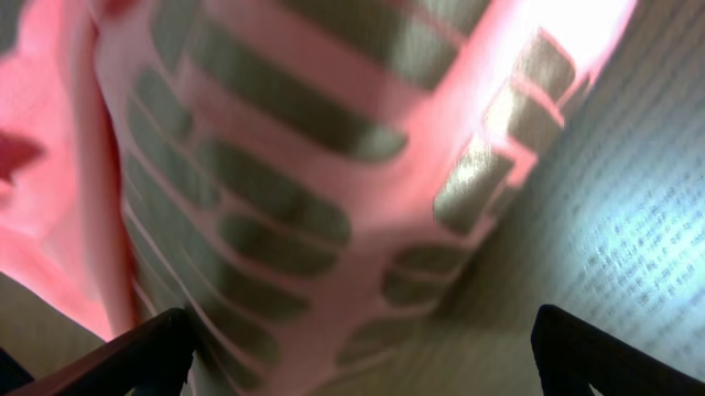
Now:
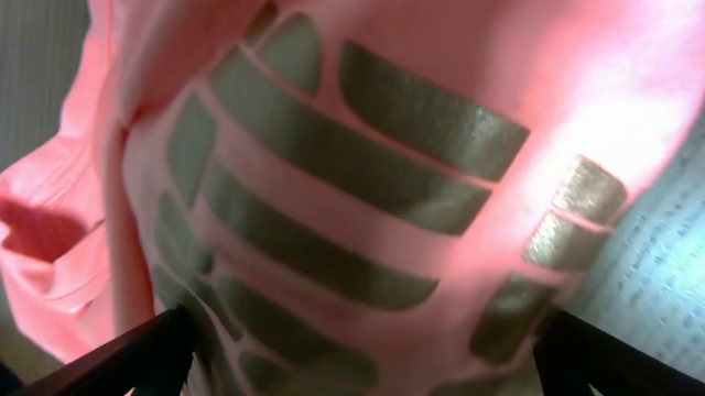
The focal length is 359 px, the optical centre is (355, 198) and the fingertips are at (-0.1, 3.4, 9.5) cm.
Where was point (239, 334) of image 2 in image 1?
[219, 196]
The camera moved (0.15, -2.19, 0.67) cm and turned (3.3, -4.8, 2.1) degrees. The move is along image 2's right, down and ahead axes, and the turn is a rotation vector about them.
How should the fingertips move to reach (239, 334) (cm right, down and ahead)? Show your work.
Match in image 1: (219, 196)
Lens distortion: small
Without the rotation = (219, 196) rotated by (-3.3, 4.8, -2.1) degrees = (253, 221)
Parallax in y = 221 - 334 = -113 px
Pixels from centre = 221 - 198 = 23 px
Depth = (focal length · move down - pixels from centre · move ahead) / parallax = (359 · (-2.19) - 23 · 0.67) / (-113) = (-786.21 - 15.41) / (-113) = -801.62 / (-113) = 7.1 cm
Right of the camera = (x - centre x) · depth / focal length = (239 - 355) · 7.1 / 359 = -2.3 cm
Down from the camera = (y - centre y) · depth / focal length = (334 - 198) · 7.1 / 359 = 2.7 cm
From the fingertips = (right, down, depth) - fingertips = (-2.3, 2.7, 7.1) - (-0.1, 3.4, 9.5) = (-2.2, -0.7, -2.4) cm
If I closed now, would that point be between the fingertips? maybe
